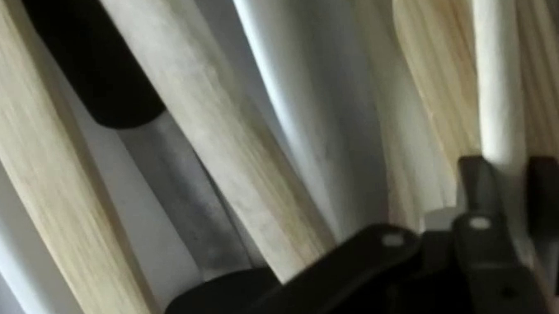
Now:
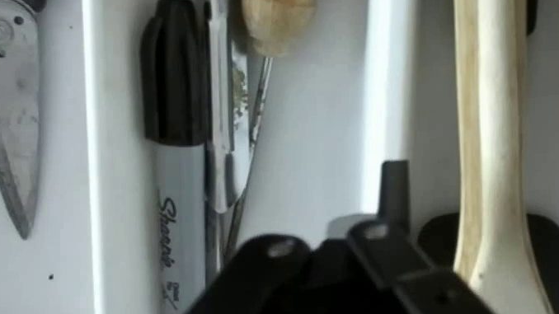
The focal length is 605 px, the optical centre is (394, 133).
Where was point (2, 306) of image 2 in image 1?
out of view
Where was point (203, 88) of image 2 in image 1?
out of view
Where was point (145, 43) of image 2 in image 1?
out of view
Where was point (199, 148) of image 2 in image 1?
out of view
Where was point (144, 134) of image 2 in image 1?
out of view
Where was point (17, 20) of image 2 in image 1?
out of view
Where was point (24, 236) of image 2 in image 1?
out of view
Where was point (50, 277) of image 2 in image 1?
out of view
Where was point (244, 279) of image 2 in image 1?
on the gripper
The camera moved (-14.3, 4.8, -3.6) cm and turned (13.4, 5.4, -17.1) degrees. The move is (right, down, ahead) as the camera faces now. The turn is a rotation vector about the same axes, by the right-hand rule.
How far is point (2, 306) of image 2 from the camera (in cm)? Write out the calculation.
Same point in image 1: out of view, so can't triangulate
Depth ~ 24.7 cm
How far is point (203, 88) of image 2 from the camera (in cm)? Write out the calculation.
Same point in image 1: out of view, so can't triangulate
Depth ~ 21.9 cm
